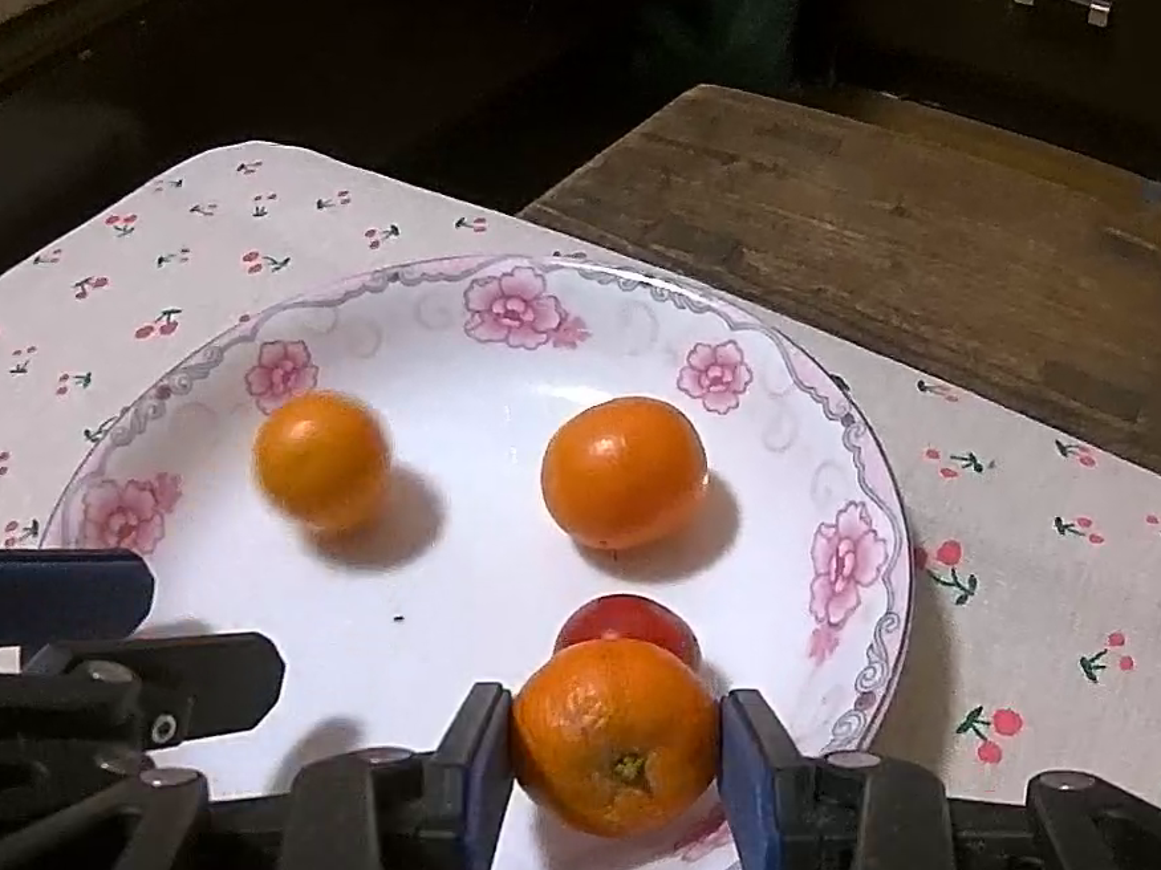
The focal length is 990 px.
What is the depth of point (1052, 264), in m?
0.324
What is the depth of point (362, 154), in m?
0.531
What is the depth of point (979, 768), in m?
0.186
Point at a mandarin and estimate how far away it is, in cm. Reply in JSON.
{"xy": [616, 735], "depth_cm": 13.5}
